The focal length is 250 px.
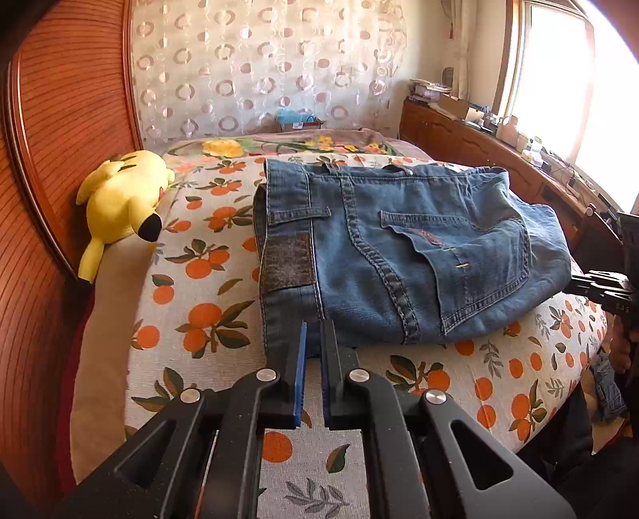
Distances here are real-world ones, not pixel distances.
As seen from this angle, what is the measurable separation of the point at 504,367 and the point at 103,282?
0.682m

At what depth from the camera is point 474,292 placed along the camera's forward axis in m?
0.172

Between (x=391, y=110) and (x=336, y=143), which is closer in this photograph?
(x=336, y=143)

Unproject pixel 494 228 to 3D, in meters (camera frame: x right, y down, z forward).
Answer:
(0.199, -0.045, 0.217)

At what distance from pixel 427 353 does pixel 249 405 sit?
14.3 cm

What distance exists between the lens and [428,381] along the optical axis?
14.6 cm

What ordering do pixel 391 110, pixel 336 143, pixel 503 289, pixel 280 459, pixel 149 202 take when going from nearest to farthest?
pixel 280 459 → pixel 503 289 → pixel 149 202 → pixel 336 143 → pixel 391 110

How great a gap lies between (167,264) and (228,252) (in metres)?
0.060

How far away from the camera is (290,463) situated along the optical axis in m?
0.107

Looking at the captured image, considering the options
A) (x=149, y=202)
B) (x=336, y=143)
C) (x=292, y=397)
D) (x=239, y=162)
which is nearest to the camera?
(x=292, y=397)

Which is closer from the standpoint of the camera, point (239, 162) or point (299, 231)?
point (299, 231)

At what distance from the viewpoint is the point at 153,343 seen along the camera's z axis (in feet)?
0.481

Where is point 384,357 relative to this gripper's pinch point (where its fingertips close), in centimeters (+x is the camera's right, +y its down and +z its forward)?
(5.0, 2.7, 2.9)

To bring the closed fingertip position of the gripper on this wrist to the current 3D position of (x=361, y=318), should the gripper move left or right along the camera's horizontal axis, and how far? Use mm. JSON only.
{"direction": "right", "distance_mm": 31}

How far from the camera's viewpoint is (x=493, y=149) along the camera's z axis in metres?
1.102

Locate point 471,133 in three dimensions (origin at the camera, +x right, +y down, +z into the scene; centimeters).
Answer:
(105.9, -91.4, 122.5)

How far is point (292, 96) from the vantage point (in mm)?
1569

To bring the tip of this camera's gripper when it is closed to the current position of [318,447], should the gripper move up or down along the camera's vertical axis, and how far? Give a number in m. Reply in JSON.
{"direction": "down", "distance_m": 0.068}

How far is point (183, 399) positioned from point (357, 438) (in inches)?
4.12

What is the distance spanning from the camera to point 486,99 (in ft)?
4.078

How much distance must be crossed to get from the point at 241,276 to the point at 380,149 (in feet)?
4.035

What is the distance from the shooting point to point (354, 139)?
1217 mm

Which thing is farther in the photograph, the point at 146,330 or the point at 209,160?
the point at 209,160

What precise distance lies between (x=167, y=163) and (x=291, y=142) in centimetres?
59.3

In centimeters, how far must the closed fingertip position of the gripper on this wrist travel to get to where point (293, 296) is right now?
3.9

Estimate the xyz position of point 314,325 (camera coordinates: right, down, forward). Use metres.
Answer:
(0.000, 0.036, 0.157)

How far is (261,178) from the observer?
312 mm
